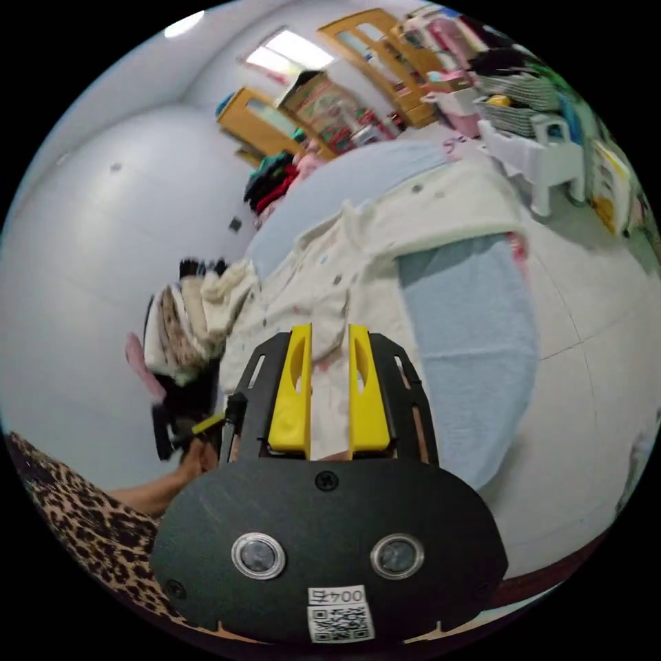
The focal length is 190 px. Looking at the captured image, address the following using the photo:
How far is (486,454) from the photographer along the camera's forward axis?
103 mm

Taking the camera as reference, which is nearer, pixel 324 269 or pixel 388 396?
pixel 388 396

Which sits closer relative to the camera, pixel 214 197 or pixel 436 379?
pixel 436 379

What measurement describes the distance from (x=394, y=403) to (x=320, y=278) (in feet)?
0.890

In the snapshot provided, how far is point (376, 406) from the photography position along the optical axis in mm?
72

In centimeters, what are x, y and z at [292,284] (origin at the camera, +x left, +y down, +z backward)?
(7.6, -10.7, -37.6)

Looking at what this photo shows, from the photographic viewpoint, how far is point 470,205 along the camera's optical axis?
6.35 inches

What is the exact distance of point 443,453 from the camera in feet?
0.411

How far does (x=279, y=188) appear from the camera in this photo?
1151 mm

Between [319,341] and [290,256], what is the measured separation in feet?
0.931

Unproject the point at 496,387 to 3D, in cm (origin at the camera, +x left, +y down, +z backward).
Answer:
(-12.8, 3.9, -11.3)

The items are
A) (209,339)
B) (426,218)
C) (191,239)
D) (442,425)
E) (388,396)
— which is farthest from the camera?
(191,239)

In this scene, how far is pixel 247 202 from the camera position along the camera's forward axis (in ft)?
4.183

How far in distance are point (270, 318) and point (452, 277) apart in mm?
331

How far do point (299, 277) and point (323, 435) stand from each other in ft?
0.953

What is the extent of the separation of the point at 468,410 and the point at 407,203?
0.909 feet

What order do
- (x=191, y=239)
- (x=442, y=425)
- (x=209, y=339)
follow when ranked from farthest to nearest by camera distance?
(x=191, y=239) → (x=209, y=339) → (x=442, y=425)

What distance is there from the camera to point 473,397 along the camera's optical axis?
0.408ft

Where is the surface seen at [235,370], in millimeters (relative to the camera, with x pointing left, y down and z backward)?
(247, 85, -457)

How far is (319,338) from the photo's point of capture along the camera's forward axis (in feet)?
0.814

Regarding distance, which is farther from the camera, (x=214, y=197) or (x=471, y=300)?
(x=214, y=197)

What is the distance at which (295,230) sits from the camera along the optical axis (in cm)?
49.5

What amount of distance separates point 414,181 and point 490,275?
216 millimetres
